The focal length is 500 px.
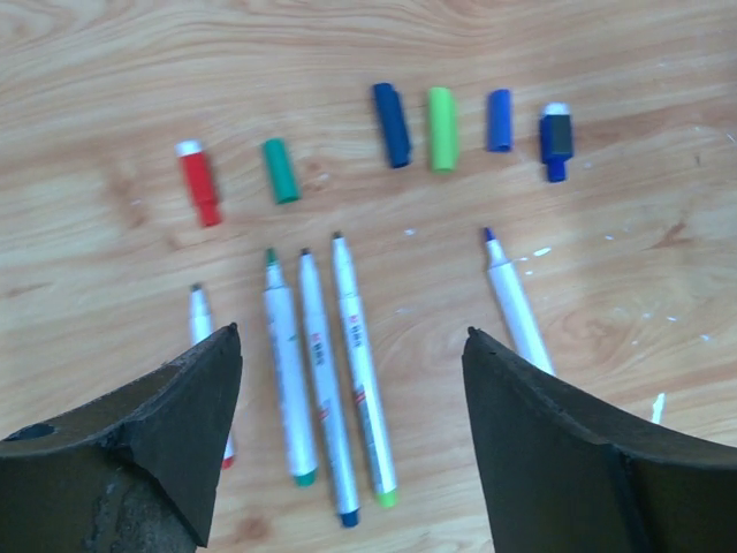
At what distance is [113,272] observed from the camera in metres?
0.234

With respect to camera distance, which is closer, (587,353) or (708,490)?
(708,490)

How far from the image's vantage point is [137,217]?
0.780 feet

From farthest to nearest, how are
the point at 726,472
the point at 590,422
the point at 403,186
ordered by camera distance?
the point at 403,186, the point at 590,422, the point at 726,472

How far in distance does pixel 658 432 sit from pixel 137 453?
8.2 cm

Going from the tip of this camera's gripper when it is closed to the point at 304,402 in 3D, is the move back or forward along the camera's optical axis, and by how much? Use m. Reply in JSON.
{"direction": "forward", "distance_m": 0.082}

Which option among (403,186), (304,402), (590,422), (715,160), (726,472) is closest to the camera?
(726,472)

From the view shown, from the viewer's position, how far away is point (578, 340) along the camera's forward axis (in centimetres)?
25.9

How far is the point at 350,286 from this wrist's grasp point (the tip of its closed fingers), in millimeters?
91

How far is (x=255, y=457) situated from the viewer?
235 millimetres

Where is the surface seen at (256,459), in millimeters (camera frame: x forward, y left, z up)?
(235, 54, -87)

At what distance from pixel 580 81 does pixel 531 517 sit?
9.78 inches

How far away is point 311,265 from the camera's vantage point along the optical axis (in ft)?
0.789

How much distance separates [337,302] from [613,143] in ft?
0.563

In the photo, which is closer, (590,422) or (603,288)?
(590,422)

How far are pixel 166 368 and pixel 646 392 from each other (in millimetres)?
246

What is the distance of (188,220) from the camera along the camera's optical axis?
240 millimetres

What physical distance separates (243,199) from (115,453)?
0.615 ft

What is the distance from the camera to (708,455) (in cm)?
6.3

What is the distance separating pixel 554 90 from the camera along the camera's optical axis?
269 mm

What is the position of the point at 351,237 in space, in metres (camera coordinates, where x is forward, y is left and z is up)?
(0.249, 0.009, 0.019)

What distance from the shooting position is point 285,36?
254 mm

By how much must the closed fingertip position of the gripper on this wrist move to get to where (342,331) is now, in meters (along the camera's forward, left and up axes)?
(0.095, 0.008, -0.008)

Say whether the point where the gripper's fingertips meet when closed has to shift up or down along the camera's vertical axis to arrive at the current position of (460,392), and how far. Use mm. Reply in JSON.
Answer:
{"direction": "down", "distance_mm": 39}

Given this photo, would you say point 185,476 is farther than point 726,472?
Yes

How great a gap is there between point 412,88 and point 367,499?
0.682 feet

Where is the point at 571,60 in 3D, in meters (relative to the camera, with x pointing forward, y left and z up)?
(0.272, -0.110, 0.117)
